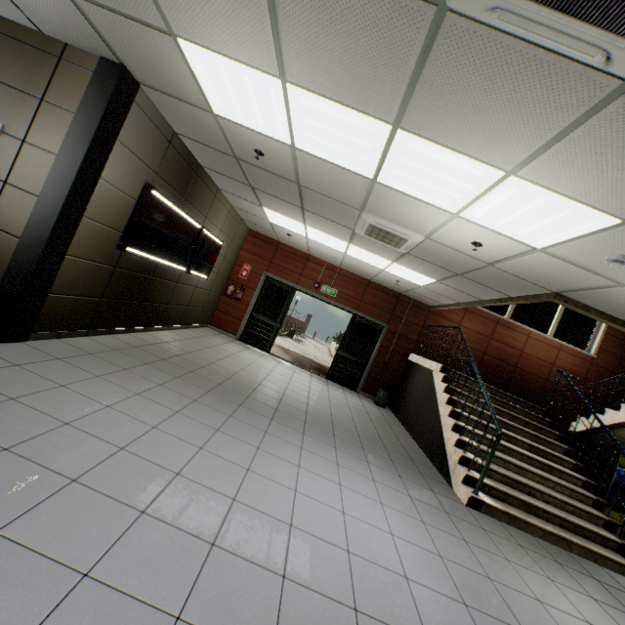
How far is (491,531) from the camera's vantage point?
3.96 meters

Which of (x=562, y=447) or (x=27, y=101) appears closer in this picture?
(x=27, y=101)

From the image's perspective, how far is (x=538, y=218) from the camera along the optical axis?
293cm

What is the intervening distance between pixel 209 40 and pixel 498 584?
17.6 feet

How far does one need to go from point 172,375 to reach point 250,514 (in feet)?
8.87

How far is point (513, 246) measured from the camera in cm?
367

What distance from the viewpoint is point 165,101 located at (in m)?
3.79

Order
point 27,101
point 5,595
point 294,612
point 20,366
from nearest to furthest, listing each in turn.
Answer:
point 5,595, point 294,612, point 20,366, point 27,101

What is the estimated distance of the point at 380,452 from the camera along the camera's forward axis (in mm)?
5094

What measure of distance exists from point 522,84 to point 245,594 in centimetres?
330

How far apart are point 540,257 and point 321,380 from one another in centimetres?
643

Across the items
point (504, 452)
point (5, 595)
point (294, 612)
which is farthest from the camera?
point (504, 452)

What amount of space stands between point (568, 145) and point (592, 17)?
887 millimetres

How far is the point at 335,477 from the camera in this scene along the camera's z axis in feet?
11.9

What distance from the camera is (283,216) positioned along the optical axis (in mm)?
6617

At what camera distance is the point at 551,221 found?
9.48 ft

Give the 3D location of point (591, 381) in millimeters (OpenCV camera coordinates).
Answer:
(8315, 2053, 9320)

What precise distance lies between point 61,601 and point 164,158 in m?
4.95

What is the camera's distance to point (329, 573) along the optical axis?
2.19 meters

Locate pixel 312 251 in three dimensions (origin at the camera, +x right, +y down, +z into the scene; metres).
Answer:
(0.01, -1.74, 8.91)

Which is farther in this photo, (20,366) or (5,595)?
(20,366)

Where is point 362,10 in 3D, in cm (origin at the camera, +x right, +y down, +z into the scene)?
(28, -169, 175)
